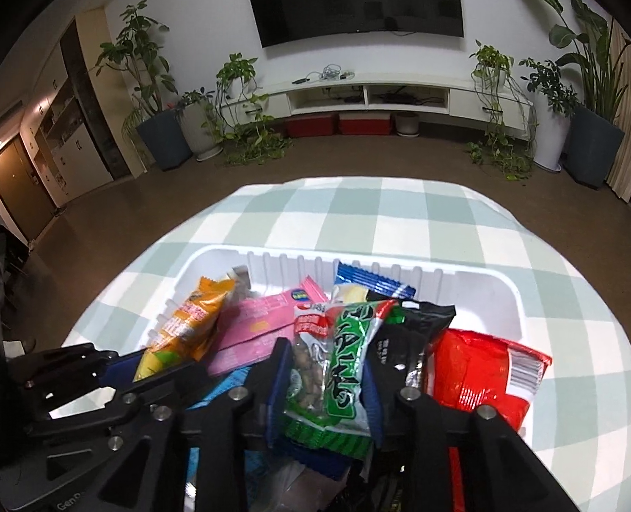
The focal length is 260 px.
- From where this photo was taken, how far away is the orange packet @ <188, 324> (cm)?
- about 12.0 cm
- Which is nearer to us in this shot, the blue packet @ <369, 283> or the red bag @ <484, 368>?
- the red bag
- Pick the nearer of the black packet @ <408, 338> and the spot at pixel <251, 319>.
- the black packet @ <408, 338>
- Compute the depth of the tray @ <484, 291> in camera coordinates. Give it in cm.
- about 15.8 cm
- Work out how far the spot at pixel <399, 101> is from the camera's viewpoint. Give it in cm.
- about 135.7 cm
